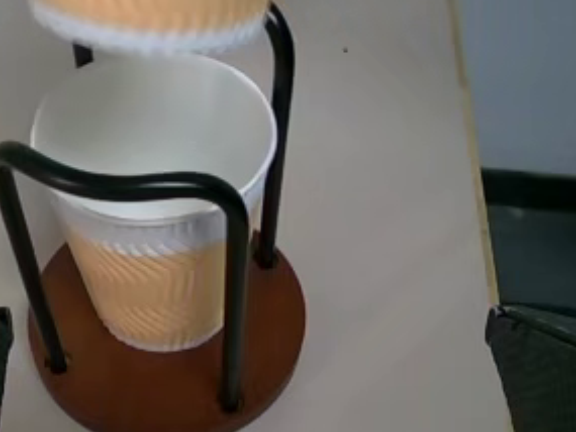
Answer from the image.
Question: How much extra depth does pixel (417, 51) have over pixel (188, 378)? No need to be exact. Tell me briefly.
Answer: Something like 13 centimeters.

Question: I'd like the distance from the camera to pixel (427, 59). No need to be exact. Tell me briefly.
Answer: Pixel (427, 59) sits about 40 centimeters away.

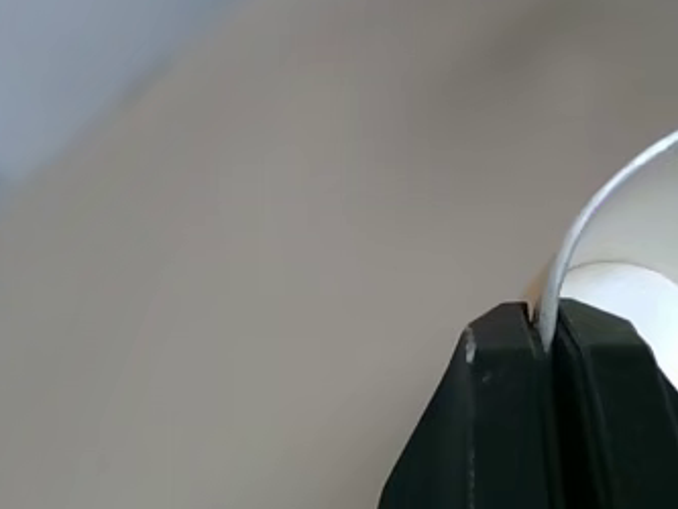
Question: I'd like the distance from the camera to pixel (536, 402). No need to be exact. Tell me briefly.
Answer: Pixel (536, 402) sits about 7 centimeters away.

